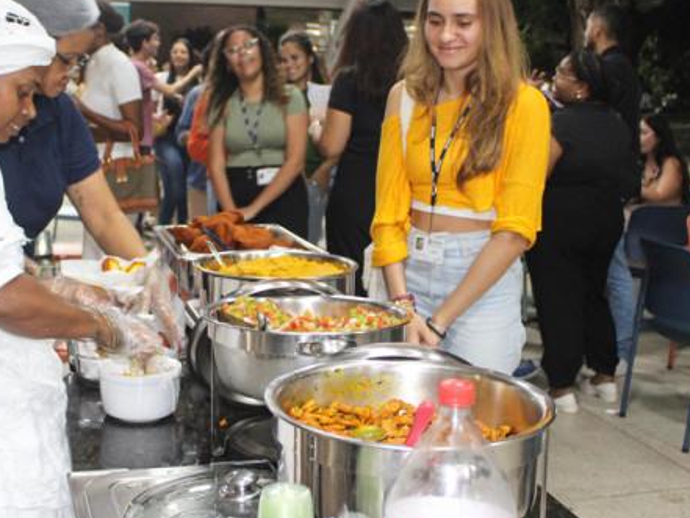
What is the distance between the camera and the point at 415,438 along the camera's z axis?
44.1 inches

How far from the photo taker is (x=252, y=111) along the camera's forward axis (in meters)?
4.29

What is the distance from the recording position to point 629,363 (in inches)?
177

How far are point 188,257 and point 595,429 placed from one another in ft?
7.49

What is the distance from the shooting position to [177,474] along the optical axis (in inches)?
60.1

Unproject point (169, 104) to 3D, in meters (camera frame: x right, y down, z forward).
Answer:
(-1.41, -1.24, 7.94)

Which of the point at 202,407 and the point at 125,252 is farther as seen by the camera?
the point at 125,252

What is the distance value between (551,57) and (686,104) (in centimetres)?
273

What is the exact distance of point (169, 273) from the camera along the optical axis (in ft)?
9.70

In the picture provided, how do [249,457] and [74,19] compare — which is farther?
[74,19]

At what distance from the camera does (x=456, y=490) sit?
102cm

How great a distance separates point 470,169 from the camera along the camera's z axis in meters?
2.21

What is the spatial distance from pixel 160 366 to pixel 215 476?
43cm

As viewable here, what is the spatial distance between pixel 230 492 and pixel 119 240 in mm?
1211

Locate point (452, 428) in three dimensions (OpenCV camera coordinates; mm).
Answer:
(107, 168, 1017)

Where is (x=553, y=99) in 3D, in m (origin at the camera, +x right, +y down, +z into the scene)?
(1.00, -0.77, 4.85)

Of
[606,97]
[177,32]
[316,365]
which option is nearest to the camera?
[316,365]

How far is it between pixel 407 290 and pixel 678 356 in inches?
139

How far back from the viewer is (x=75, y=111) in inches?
90.1

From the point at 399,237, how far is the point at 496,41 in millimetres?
504

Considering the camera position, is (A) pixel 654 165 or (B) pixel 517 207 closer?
(B) pixel 517 207

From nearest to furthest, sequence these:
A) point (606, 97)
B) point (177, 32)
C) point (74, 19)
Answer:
point (74, 19)
point (606, 97)
point (177, 32)

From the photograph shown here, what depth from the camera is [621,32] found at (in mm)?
4862
